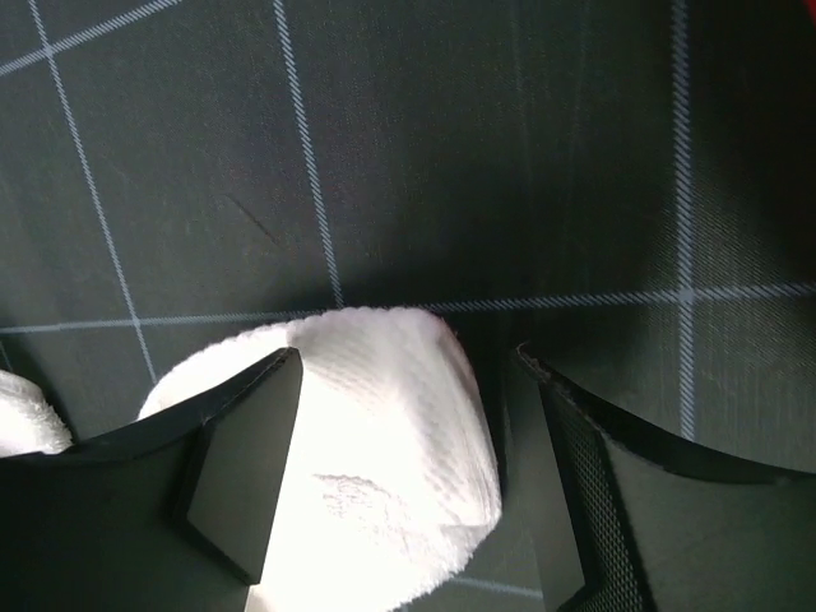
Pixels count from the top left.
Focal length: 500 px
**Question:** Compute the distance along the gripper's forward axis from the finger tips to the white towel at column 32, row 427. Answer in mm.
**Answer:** 31 millimetres

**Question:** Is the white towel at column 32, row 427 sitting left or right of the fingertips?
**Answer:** left

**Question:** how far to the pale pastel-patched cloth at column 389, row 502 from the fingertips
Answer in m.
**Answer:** 0.048 metres

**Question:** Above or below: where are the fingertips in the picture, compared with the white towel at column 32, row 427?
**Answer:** above

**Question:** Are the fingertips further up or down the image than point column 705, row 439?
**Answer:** up

